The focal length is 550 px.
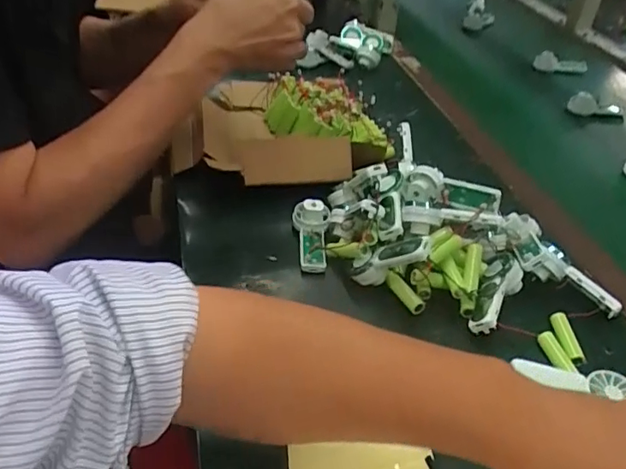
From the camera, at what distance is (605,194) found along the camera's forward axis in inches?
28.09

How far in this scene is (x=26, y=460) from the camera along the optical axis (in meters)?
0.226

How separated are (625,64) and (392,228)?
0.801 m

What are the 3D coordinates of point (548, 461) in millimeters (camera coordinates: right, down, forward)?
(120, 116, 279)

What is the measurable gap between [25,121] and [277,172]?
0.273 metres

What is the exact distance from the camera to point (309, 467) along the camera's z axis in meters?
0.367

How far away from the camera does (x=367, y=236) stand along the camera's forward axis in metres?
0.505

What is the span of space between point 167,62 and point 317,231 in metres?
0.218

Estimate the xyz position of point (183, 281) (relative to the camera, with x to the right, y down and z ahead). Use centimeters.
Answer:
(-7.2, 2.6, 30.3)

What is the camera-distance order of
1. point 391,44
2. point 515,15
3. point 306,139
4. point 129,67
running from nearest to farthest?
point 306,139 < point 129,67 < point 391,44 < point 515,15

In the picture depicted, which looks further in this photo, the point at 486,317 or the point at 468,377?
the point at 486,317

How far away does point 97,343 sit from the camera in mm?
258

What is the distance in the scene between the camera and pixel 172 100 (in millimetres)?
520

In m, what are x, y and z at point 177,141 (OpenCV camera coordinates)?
(-0.145, -0.100, 0.587)

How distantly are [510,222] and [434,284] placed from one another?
0.121m

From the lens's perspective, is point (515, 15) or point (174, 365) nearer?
point (174, 365)

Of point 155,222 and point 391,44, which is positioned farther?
point 391,44

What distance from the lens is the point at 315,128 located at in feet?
2.237

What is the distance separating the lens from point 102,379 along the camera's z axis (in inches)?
9.92

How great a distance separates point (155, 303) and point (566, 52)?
102.0cm

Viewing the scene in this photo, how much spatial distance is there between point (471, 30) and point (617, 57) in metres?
0.305

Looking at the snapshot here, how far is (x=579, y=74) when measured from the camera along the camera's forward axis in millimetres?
1020

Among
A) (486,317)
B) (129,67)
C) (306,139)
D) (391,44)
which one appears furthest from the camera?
(391,44)
